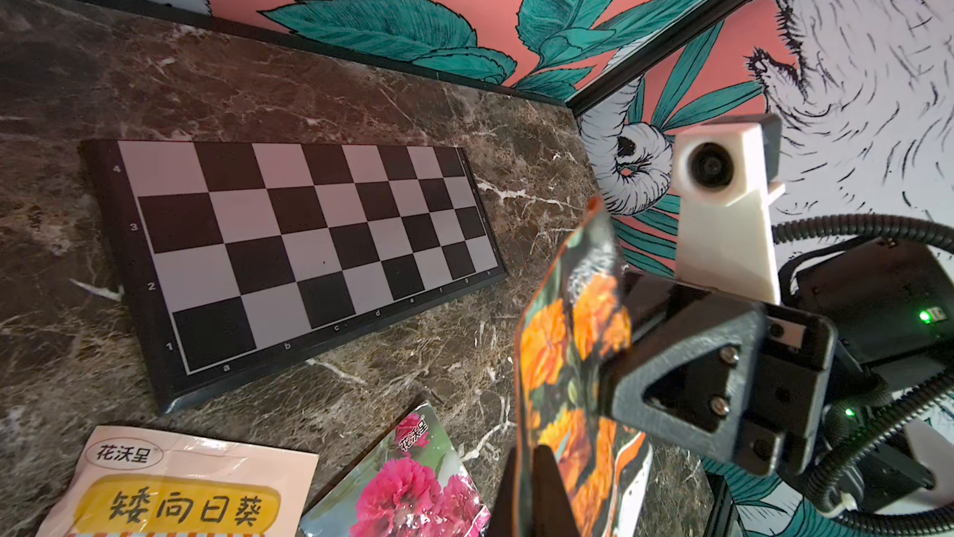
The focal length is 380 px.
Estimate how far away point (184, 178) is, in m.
0.23
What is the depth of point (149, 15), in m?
0.26
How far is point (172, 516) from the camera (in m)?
0.20
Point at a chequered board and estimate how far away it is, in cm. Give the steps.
Position in the image: (301, 248)
Edge pixels: (122, 277), (469, 172)
Apparent size = sqrt((469 - 122)^2 + (277 - 172)^2) = 363 px
Physical size: about 27.1 cm
Distance from the camera = focal length * physical size / apparent size = 380 * 27.1 / 363 = 28.4 cm
